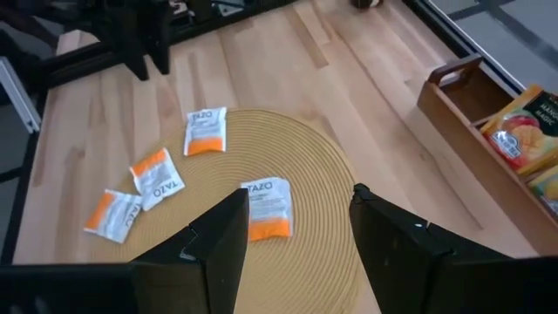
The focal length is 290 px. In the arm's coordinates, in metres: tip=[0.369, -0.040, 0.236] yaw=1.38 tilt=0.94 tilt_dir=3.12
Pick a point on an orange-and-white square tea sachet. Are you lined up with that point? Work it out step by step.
Orange-and-white square tea sachet: at (158, 181)
Spot straight below the gripper: (336, 285)
Error right in the picture ≈ -0.240 m
Error up in the picture ≈ 0.141 m
Picture right, in the arm's axes = (cos(yaw), sin(yaw)) = (cos(1.38), sin(1.38)) = (0.190, 0.982)
Picture up, in the arm's axes = (-sin(yaw), cos(yaw)) = (-0.982, 0.190)
Move = error right × picture right + error up × picture up = -0.240 × (0.190, 0.982) + 0.141 × (-0.982, 0.190) = (-0.184, -0.209) m
Target = tip + move = (0.369, -0.040) + (-0.184, -0.209) = (0.185, -0.249) m
Length of the move = √((-0.184)² + (-0.209)²) = 0.278 m
Lined up (within 0.02 m)? 0.278 ≥ 0.02, so no
